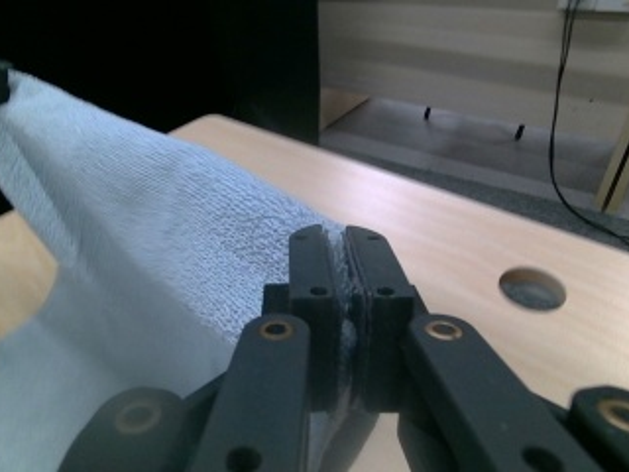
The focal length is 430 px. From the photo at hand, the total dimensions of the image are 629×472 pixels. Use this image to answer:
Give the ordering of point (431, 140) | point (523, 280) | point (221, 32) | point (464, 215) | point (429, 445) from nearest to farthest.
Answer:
point (429, 445), point (523, 280), point (464, 215), point (221, 32), point (431, 140)

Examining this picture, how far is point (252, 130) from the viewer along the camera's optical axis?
642mm

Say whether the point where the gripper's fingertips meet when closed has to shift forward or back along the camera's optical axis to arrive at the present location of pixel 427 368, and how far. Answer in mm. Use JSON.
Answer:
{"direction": "back", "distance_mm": 50}

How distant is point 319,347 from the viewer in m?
0.077

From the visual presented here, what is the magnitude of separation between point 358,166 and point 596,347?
31.3cm

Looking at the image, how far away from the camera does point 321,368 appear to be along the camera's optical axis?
0.078 m

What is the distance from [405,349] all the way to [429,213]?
1.274 ft

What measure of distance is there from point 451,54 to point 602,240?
752mm

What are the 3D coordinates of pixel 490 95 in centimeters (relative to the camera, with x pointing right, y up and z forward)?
(57.3, 45.9, 141.6)

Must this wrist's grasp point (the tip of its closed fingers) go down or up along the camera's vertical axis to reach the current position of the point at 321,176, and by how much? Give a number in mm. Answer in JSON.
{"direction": "up", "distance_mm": 79}

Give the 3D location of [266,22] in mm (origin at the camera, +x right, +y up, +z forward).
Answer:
(-139, 615, 1223)

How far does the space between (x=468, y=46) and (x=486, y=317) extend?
50.29 inches

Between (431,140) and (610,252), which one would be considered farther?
(431,140)

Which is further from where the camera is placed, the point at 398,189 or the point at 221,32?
the point at 221,32

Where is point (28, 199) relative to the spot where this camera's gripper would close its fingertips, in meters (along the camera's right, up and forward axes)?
(-0.172, 0.028, 0.130)

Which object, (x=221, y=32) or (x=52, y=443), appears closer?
(x=52, y=443)

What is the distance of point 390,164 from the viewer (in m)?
1.794

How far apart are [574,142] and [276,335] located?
201.4 centimetres

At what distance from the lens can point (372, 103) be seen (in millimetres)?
2262

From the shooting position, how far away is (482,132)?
1.891 metres

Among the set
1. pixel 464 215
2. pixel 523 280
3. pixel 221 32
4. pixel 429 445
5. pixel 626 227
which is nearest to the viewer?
pixel 429 445

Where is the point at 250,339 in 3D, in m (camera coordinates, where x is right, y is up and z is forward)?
(-0.010, -0.016, 0.066)

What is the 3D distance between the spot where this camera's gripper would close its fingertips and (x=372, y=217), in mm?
344

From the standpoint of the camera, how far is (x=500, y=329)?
1.074ft

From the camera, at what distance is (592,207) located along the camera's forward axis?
144.5 centimetres

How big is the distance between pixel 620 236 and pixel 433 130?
88.7 centimetres

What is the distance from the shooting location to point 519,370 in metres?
0.301
